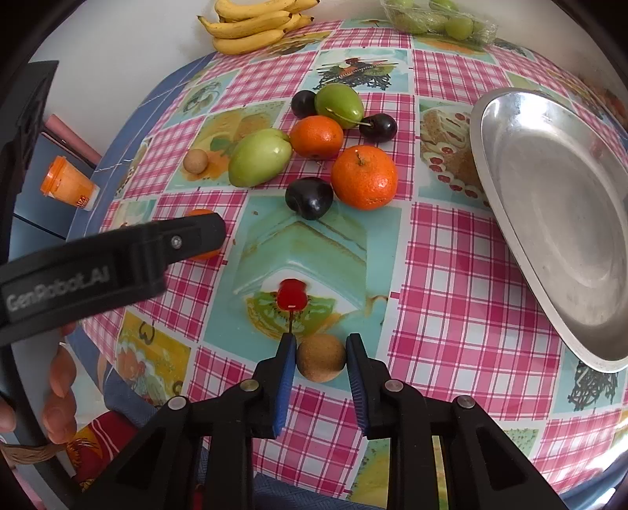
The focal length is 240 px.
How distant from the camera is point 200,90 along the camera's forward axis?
10.85 inches

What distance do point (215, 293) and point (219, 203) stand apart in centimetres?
7.6

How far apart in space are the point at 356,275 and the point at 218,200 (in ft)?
0.43

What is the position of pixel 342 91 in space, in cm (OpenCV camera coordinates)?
(1.8, -13.8, 14.0)

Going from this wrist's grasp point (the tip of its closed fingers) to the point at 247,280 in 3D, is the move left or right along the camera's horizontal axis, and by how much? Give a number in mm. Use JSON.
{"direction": "left", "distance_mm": 48}

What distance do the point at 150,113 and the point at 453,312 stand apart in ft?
2.02

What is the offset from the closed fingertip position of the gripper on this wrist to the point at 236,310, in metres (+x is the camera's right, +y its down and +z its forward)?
(-0.055, -0.014, 0.022)

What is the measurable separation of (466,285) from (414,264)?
0.03 meters

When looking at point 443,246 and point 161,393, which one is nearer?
point 443,246

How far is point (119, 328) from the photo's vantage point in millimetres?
184

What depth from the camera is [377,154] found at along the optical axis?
119 millimetres

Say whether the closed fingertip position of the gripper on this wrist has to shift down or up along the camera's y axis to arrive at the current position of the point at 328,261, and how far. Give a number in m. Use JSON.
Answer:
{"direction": "up", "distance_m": 0.046}

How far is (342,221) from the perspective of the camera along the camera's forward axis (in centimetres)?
14.9

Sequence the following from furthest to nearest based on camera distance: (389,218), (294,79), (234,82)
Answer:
1. (234,82)
2. (294,79)
3. (389,218)

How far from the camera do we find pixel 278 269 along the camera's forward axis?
15.1 cm

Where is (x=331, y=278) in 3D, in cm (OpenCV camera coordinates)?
(0.8, 0.1, 14.1)

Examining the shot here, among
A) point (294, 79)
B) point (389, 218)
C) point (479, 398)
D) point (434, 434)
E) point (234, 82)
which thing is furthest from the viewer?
point (234, 82)

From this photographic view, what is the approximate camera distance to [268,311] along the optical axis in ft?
0.48

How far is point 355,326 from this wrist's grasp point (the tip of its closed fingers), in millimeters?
21

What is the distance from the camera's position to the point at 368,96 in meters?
0.17

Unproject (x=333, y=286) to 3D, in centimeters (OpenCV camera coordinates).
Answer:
(0.9, 0.6, 13.9)

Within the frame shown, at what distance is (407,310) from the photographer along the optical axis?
12.5 cm

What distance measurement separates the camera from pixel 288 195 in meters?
0.14

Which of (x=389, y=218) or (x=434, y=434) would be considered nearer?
(x=434, y=434)

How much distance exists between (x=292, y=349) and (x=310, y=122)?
0.14 meters

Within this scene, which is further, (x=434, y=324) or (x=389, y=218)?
(x=389, y=218)

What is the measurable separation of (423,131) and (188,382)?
26.1 centimetres
